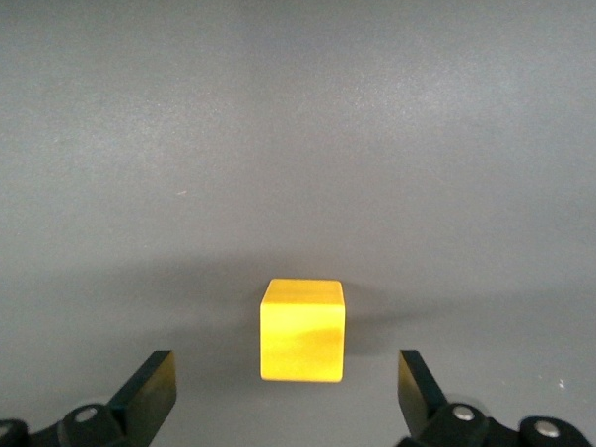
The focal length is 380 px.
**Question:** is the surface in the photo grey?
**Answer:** yes, it's grey

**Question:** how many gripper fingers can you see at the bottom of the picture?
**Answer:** there are two gripper fingers in view.

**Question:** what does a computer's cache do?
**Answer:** it keeps recently or often used data close at hand so it can be fetched faster.

**Question:** How far into the scene is the block at (301, 329), counting from the camera in centimeters?
**Answer:** 22.2 cm

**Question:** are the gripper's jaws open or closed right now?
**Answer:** open

